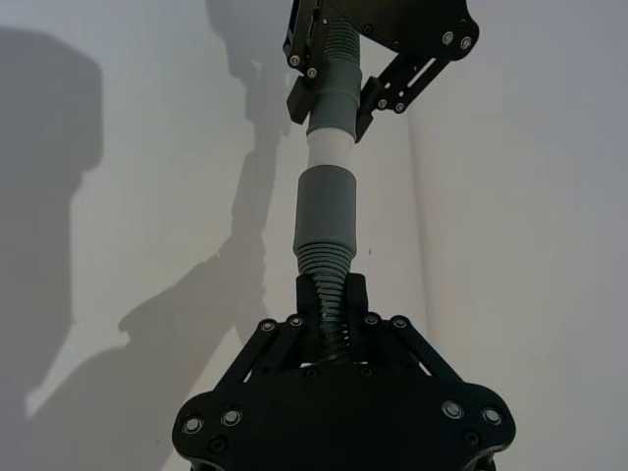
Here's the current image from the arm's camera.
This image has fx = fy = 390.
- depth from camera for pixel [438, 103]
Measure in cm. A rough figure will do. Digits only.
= 55
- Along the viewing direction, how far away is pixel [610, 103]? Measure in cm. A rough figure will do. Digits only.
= 43
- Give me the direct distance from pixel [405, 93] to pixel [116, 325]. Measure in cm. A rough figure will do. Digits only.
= 20
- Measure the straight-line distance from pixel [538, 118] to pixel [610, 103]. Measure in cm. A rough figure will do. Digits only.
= 7
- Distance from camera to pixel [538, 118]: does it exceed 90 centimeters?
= no
